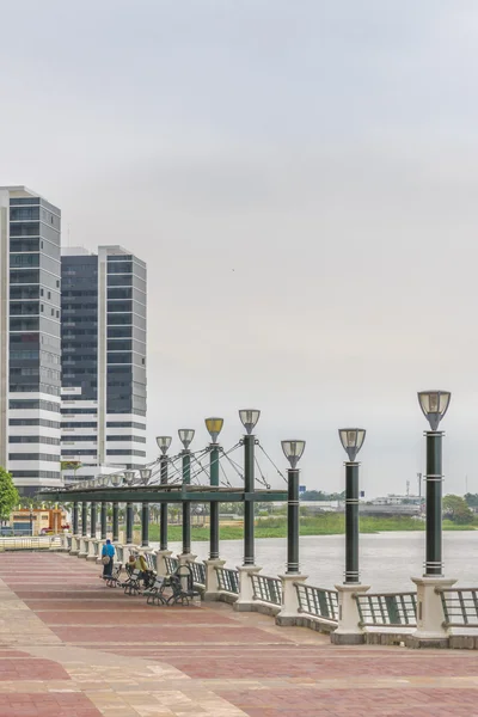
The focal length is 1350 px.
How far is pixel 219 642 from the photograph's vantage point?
2322 centimetres

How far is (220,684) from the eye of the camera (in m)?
16.0

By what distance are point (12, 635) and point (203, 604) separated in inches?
413

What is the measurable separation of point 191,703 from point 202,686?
1.33 m

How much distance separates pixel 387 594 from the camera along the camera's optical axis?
24859 mm

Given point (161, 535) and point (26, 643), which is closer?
point (26, 643)

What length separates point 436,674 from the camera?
17250mm

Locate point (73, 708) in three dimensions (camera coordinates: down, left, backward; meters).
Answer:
(3.57, 1.69, -13.80)

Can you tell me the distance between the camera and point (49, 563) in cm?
6159

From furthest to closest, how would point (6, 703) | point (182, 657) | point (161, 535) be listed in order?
point (161, 535), point (182, 657), point (6, 703)

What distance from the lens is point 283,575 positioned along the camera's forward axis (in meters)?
28.1

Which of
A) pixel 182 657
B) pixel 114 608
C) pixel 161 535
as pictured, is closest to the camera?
pixel 182 657

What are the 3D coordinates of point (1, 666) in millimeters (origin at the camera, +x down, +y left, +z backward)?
(3982, 3070, -17500)

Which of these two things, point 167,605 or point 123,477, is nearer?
point 167,605

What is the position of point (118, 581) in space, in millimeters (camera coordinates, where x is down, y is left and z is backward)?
(6747, 3636, -40938)

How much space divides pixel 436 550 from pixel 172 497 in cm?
1033

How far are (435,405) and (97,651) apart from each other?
22.4 feet

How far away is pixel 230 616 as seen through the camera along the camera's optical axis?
2980cm

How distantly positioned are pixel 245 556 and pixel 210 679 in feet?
50.1

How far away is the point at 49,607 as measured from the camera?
31.2 m

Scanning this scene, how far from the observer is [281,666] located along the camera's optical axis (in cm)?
1817

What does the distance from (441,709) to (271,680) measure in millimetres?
2930

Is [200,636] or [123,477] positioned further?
[123,477]
